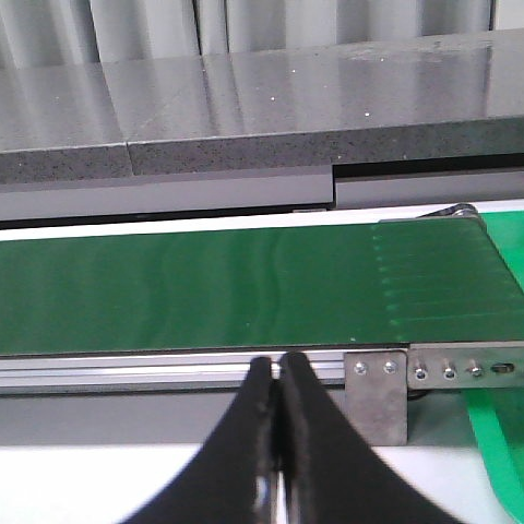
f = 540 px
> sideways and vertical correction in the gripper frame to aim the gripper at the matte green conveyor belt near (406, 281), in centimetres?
You'd move 8.0 cm to the right and 6.9 cm down.
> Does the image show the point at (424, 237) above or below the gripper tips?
In the image, the point at (424, 237) is above the gripper tips.
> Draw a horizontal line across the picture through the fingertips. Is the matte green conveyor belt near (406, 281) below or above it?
In the picture, the matte green conveyor belt near (406, 281) is above the fingertips.
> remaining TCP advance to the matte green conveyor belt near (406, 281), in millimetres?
218 mm.
